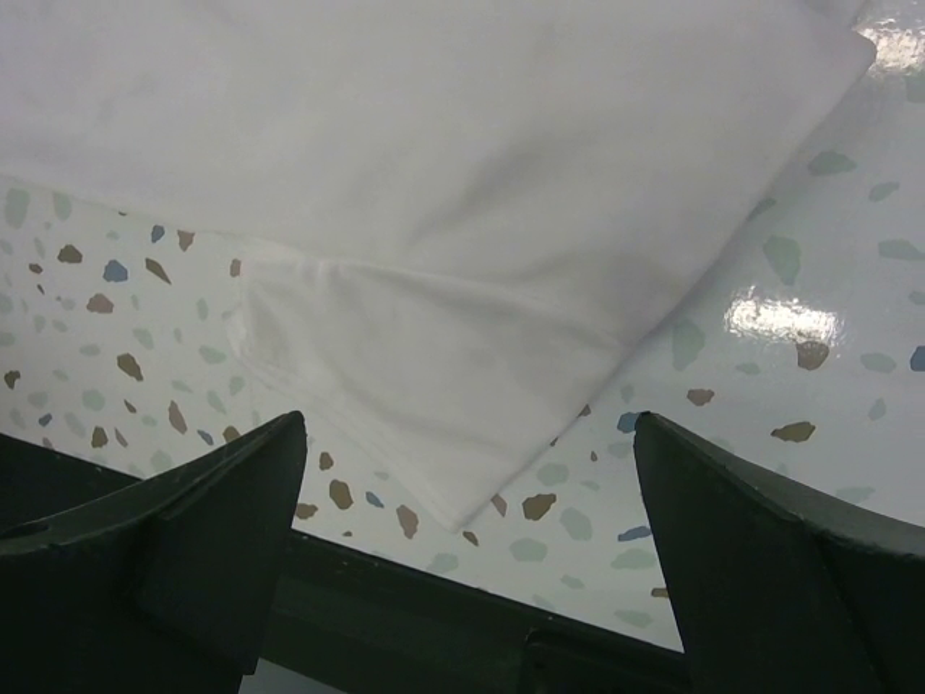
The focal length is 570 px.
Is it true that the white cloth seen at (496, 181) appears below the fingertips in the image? no
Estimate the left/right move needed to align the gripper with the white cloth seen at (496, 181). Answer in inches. right: 0.4 in
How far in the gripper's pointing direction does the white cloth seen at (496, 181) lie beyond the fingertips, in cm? around 11.7 cm
